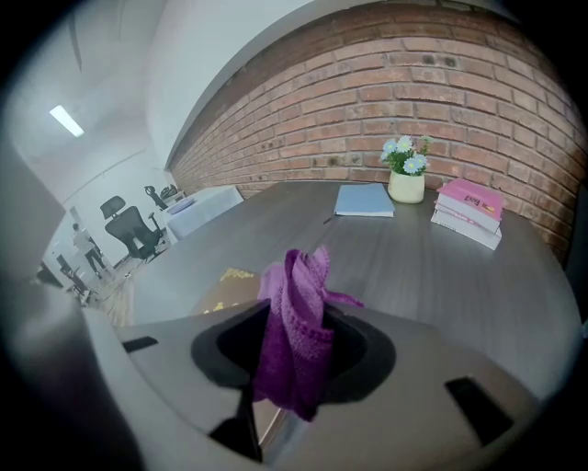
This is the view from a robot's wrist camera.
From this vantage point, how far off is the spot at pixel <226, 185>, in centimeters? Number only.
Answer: 117.3
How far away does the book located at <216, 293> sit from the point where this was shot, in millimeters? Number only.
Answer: 165
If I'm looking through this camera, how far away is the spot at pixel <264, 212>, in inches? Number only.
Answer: 18.3
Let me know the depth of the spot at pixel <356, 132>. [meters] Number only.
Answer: 0.416
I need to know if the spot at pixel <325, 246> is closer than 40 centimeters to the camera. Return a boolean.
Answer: true
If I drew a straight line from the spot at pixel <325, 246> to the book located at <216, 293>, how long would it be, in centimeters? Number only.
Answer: 20.4
